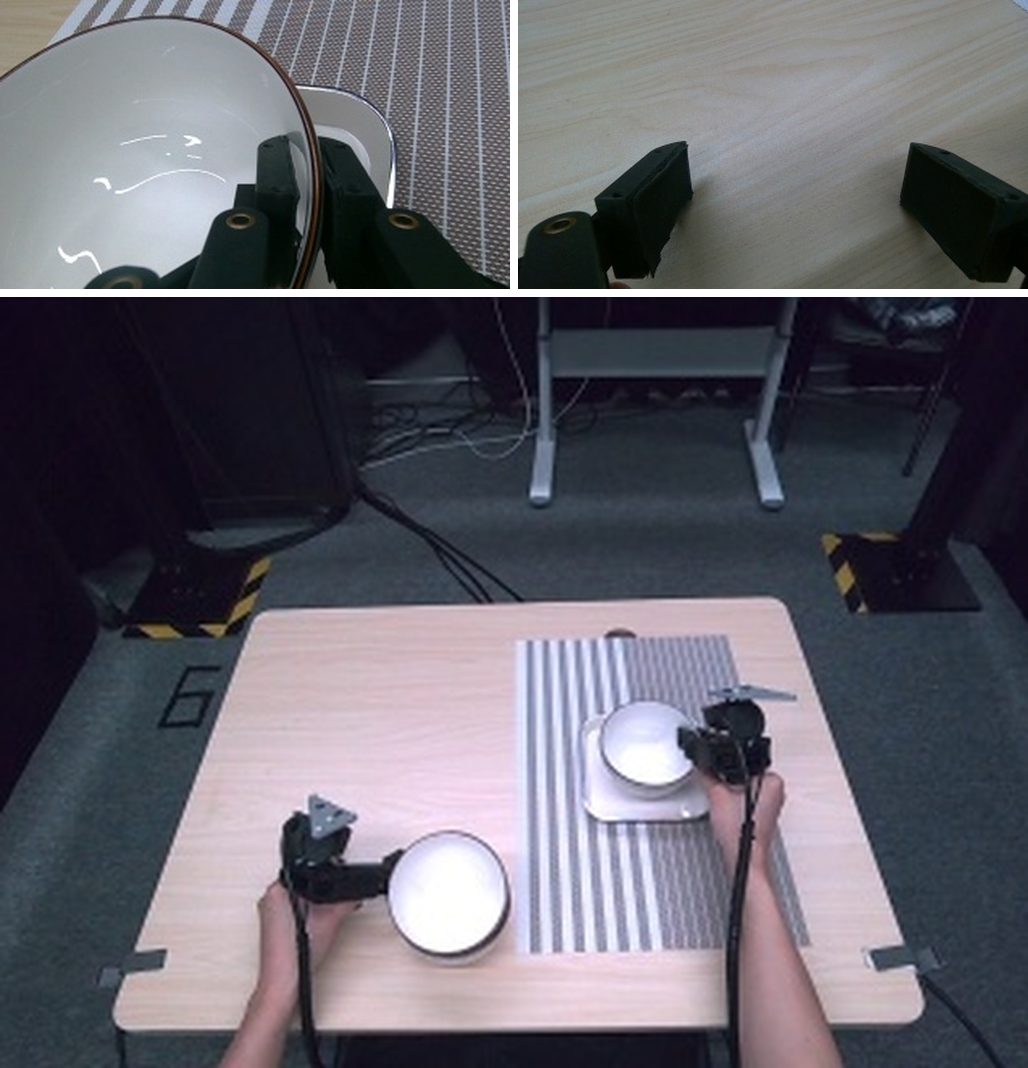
3D dist point (472, 100) to the square white plate near (369, 131) = 0.053 m
the white bowl near (129, 191) to point (473, 68) straight line = 0.172 m
the square white plate near (369, 131) camera depth = 0.145 m
depth to the white bowl near (129, 191) = 0.166 m
